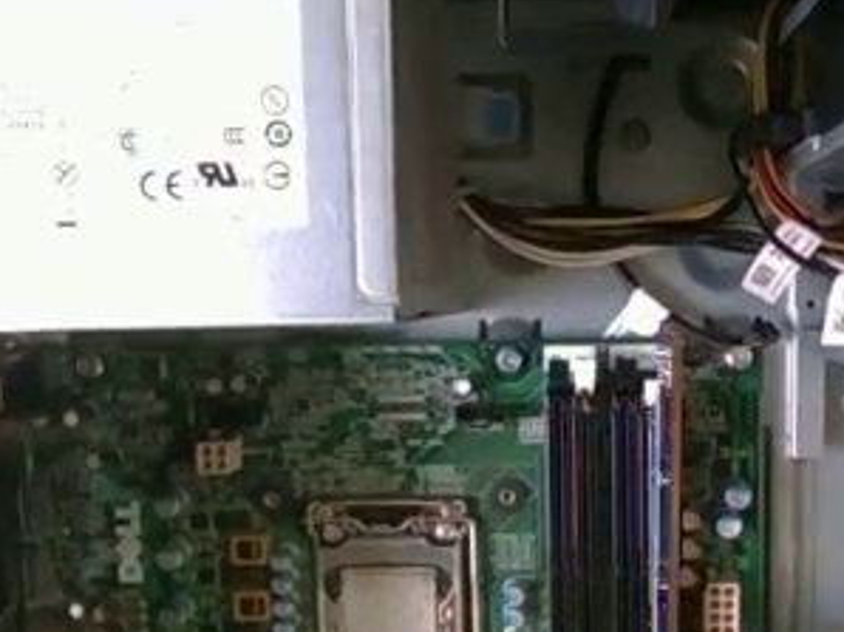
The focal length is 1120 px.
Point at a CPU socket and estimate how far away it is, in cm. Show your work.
Location: (392, 556)
Edges: (321, 608), (476, 593)
Apparent size = sqrt((476 - 321)^2 + (608 - 593)^2) = 156 px
Real size: about 4.9 cm
Distance from the camera = focal length * real size / apparent size = 1120 * 4.9 / 156 = 35.2 cm
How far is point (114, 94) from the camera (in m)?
0.20
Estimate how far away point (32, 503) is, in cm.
35.6
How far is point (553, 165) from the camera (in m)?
0.35
